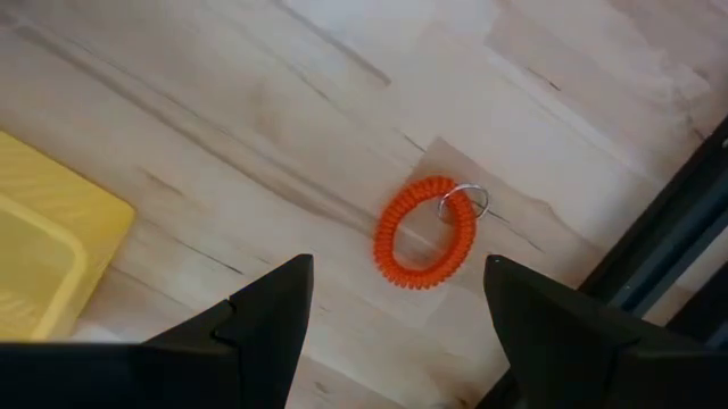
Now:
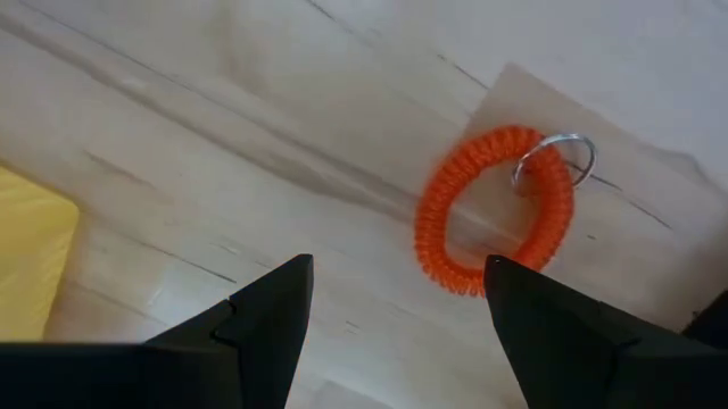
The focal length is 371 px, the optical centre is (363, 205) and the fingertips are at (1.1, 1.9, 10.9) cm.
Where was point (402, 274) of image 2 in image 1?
[362, 272]
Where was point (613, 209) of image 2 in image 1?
[502, 234]
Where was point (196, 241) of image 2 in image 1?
[216, 240]
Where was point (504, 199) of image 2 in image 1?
[432, 223]
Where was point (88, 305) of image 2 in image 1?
[122, 286]
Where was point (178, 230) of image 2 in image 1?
[204, 231]
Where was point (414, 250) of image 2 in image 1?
[372, 254]
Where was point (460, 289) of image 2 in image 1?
[402, 283]
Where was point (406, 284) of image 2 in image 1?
[365, 279]
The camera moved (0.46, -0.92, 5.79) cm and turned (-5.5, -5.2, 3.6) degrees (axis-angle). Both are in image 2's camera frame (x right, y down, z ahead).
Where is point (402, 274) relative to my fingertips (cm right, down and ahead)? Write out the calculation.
Match in image 1: (362, 272)
Lens distortion: small
Without the rotation = (362, 272) rotated by (5.5, 5.2, -3.6) degrees = (399, 235)
Parallax in y = 235 − 274 = -39 px
Pixels from centre = 235 − 205 = 30 px
Depth = (focal length × move down − pixels from centre × move ahead) / parallax = (371 × (-0.92) − 30 × 5.79) / (-39) = (-341.32 − 173.7) / (-39) = -515.02 / (-39) = 13.2 cm
Right of the camera = (x − centre x) × depth / focal length = (402 − 363) × 13.2 / 371 = 1.4 cm
Down from the camera = (y − centre y) × depth / focal length = (274 − 205) × 13.2 / 371 = 2.5 cm
Offset = (right, down, depth) − fingertips = (1.4, 2.5, 13.2) − (1.1, 1.9, 10.9) = (0.3, 0.6, 2.3) cm
Between the fingers? no
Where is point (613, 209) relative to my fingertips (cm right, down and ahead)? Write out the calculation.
Match in image 1: (502, 234)
Lens distortion: small
Without the rotation = (502, 234) rotated by (5.5, 5.2, -3.6) degrees = (542, 189)
Parallax in x = 542 − 613 = -71 px
Pixels from centre = 542 − 363 = 179 px
Depth = (focal length × move right − pixels from centre × move ahead) / parallax = (371 × 0.46 − 179 × 5.79) / (-71) = (170.66 − 1036.41) / (-71) = -865.75 / (-71) = 12.2 cm
Right of the camera = (x − centre x) × depth / focal length = (613 − 363) × 12.2 / 371 = 8.2 cm
Down from the camera = (y − centre y) × depth / focal length = (209 − 205) × 12.2 / 371 = 0.1 cm
Offset = (right, down, depth) − fingertips = (8.2, 0.1, 12.2) − (1.1, 1.9, 10.9) = (7.1, -1.8, 1.3) cm
Between the fingers? no
